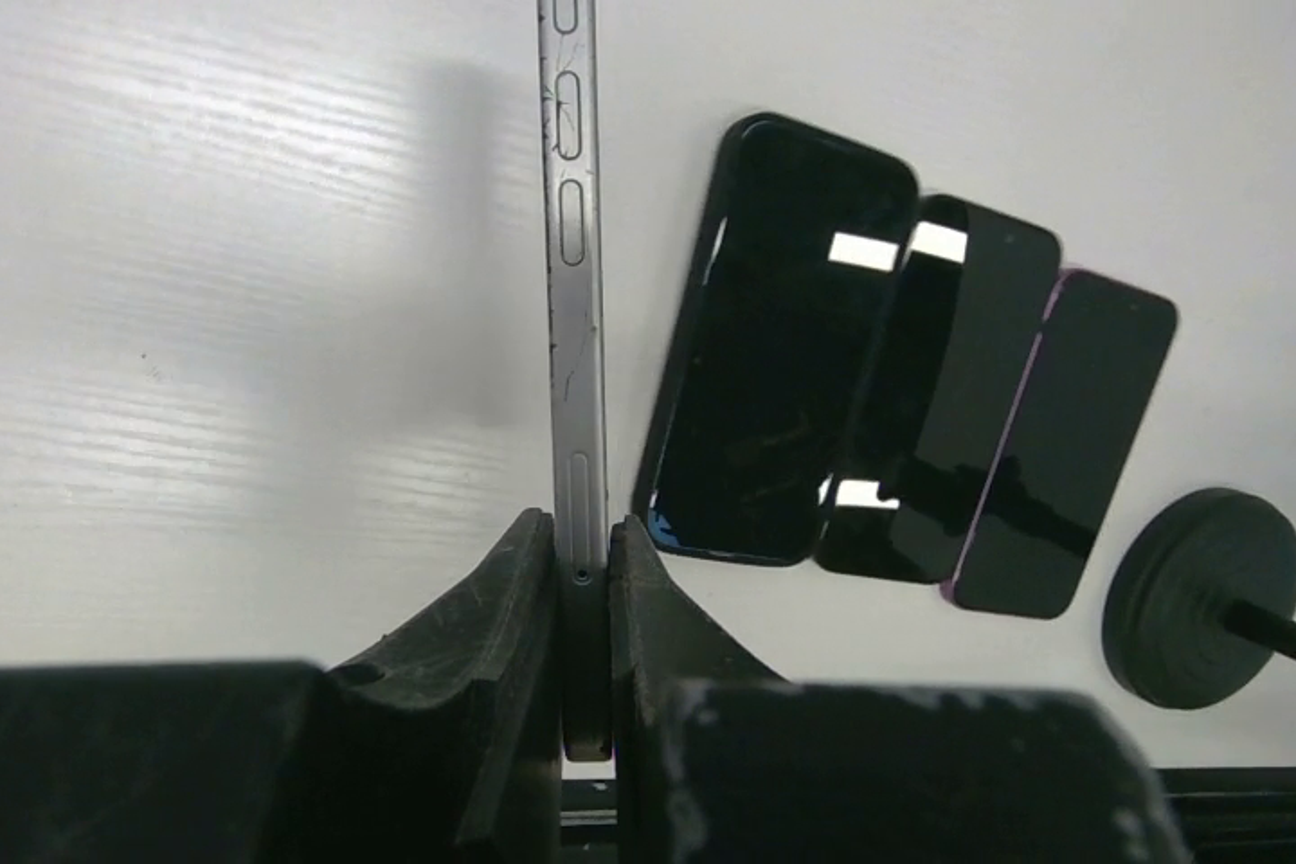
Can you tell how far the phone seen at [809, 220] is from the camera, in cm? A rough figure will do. 27 cm
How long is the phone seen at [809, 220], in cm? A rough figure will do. 15 cm
